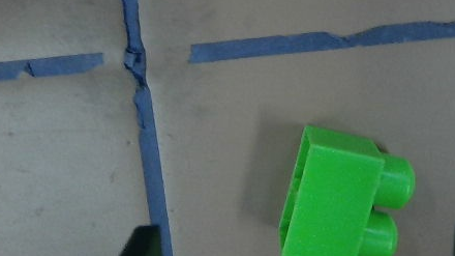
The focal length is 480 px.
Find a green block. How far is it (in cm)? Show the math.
Pixel: (331, 227)
Endpoints: (288, 190), (390, 216)
Span in the image = √((390 − 288)² + (216 − 190)²) = 105 px
Real span ≈ 5.6 cm
Depth = focal length × real span ÷ span in the image = 480 × 5.6 ÷ 105 = 25.6 cm
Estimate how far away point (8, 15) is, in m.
0.252
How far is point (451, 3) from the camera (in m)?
0.252
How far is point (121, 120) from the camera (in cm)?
26.2
